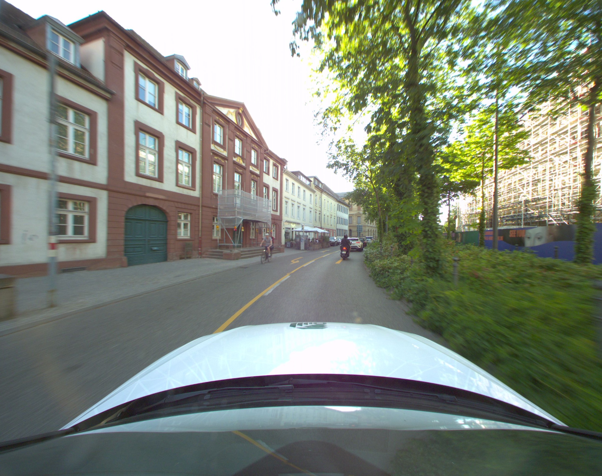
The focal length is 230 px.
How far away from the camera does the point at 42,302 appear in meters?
5.42

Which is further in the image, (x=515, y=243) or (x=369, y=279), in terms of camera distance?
(x=515, y=243)

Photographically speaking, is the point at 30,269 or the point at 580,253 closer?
the point at 580,253

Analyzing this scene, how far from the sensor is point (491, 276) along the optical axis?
5685mm

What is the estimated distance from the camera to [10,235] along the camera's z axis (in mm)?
7579

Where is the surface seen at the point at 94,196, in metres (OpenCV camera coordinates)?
(-9.22, -1.72, 9.84)

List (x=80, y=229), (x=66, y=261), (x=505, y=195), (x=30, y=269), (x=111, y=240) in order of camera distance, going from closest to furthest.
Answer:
(x=30, y=269) → (x=66, y=261) → (x=80, y=229) → (x=111, y=240) → (x=505, y=195)

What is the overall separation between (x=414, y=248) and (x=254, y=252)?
14.1 metres

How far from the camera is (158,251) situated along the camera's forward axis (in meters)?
13.0

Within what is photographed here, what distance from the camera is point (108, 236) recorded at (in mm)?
10367

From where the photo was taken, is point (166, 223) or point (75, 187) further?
point (166, 223)

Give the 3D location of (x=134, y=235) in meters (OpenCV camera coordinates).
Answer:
(-8.90, -0.07, 11.74)

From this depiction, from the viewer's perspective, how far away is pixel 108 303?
5.40 meters

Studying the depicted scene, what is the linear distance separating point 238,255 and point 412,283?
12.4 m

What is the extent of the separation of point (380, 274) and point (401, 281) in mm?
1961

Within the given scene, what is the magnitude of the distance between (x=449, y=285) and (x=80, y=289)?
9753mm

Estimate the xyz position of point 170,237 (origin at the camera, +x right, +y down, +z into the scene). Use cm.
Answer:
(-810, 4, 1356)

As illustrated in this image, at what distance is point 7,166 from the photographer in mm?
7522

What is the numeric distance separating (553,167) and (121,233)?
130ft

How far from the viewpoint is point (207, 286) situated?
23.9ft

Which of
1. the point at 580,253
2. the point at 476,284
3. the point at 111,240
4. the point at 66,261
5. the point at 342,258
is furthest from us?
the point at 342,258

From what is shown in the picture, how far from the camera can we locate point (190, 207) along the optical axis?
14.9 metres

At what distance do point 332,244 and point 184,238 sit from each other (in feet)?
89.9
